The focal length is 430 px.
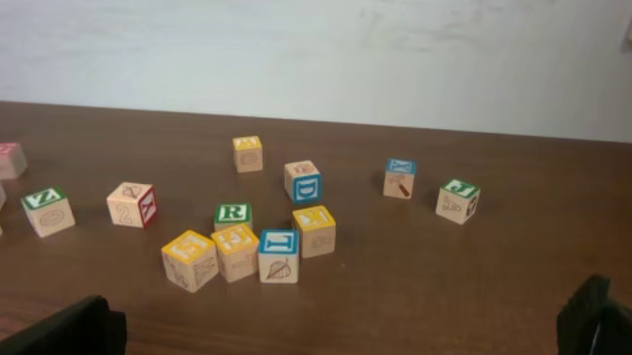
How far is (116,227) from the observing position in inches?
15.91

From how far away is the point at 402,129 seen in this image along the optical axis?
2.043 feet

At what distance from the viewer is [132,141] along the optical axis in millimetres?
564

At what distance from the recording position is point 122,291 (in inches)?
13.18

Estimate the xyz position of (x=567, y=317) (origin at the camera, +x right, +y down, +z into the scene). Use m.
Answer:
(0.055, 0.031, 0.091)

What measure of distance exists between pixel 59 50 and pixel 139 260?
0.43 m

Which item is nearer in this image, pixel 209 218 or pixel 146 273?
pixel 146 273

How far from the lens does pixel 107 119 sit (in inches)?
24.71

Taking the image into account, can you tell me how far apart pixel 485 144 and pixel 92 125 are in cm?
55.9

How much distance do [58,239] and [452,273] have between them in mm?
352

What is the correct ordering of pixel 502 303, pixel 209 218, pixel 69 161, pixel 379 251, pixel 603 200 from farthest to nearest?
pixel 69 161 > pixel 603 200 > pixel 209 218 > pixel 379 251 > pixel 502 303

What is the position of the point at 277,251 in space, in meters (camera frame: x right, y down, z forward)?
(-0.030, 0.057, 0.333)

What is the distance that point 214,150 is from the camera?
54.8 cm

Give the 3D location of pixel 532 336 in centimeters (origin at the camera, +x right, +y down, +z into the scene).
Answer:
(15.6, 11.5, 30.5)

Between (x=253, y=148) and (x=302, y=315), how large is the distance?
9.12 inches

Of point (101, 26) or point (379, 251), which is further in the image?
point (101, 26)

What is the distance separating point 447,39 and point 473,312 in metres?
0.38

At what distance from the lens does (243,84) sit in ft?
2.05

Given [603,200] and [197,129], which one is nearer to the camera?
[603,200]

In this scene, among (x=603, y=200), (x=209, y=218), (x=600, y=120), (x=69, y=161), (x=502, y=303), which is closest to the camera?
(x=502, y=303)

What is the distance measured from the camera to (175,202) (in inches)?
17.47

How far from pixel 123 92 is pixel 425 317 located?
556 millimetres

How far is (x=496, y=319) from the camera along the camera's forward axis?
1.045ft
